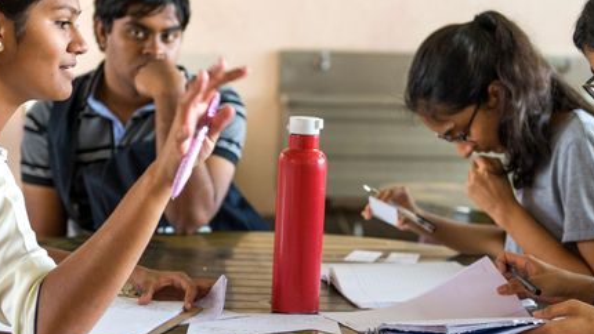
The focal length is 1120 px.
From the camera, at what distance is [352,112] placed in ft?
18.3

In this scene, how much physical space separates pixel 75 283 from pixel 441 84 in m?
1.03

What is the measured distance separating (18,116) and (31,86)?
230cm

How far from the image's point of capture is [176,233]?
250 centimetres

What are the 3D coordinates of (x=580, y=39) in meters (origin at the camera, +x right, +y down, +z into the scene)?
(0.38, -0.17, 1.48)

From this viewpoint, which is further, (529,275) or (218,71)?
(529,275)

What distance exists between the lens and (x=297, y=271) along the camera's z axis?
5.01 ft

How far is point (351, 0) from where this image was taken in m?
5.56

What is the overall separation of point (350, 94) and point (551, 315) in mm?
4328

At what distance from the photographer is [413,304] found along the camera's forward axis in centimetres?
155

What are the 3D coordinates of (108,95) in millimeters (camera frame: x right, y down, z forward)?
(-466, -176, 2771)

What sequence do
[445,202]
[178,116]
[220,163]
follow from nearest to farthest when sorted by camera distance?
[178,116]
[220,163]
[445,202]

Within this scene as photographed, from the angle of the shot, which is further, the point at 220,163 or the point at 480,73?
the point at 220,163

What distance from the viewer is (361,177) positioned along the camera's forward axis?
18.3 feet

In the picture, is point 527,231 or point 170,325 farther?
point 527,231

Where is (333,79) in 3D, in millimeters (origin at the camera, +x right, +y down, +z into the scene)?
(183, -437, 5570)

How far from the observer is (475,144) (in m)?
2.12

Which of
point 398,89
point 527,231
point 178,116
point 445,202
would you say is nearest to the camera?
point 178,116

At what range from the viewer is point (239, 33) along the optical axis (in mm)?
5536

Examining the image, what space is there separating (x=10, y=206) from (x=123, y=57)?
1.49m

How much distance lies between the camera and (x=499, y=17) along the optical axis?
2090 mm

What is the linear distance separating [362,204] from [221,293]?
393 cm

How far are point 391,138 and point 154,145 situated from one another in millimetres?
3091
